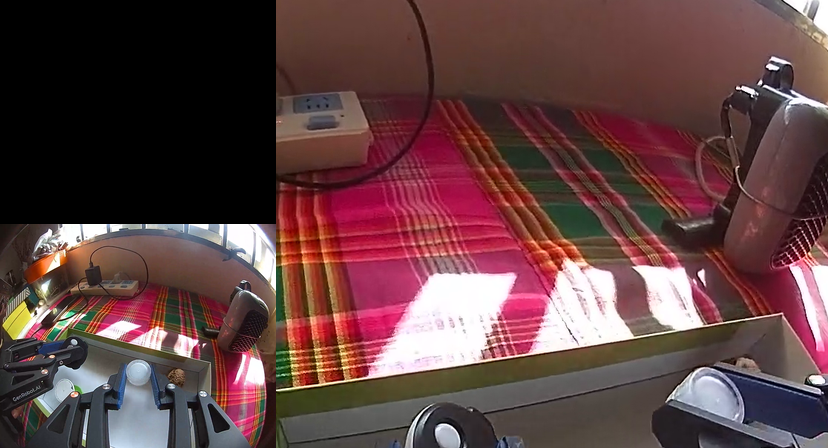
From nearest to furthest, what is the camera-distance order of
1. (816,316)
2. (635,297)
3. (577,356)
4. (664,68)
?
(577,356) → (635,297) → (816,316) → (664,68)

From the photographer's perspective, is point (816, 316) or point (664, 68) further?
point (664, 68)

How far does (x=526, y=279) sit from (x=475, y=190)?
8.1cm

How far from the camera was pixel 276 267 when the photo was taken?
7.26 inches

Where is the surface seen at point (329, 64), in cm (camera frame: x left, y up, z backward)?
(17.3, 14.4, -33.5)

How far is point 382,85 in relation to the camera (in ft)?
1.216

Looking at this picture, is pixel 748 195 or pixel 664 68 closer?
pixel 748 195

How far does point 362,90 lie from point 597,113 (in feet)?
0.772

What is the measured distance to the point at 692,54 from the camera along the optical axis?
48.2cm

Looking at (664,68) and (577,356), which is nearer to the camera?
(577,356)

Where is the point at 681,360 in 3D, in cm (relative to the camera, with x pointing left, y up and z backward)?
(-6.2, -6.0, -20.1)

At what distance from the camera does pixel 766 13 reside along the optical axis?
0.484 meters

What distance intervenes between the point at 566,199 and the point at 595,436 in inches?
6.94

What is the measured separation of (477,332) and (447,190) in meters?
0.113

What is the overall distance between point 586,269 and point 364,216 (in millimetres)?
123

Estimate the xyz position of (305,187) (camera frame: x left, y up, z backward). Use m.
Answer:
(0.141, 0.027, -0.240)

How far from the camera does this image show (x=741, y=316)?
0.273m

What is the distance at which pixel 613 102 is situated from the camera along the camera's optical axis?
48.5cm

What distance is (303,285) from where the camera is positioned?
0.590 feet

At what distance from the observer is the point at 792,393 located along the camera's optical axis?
14.3cm

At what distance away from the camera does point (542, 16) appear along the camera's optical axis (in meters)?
0.395

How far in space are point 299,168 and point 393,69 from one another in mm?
157

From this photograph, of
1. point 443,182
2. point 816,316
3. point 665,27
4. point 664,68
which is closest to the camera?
point 443,182
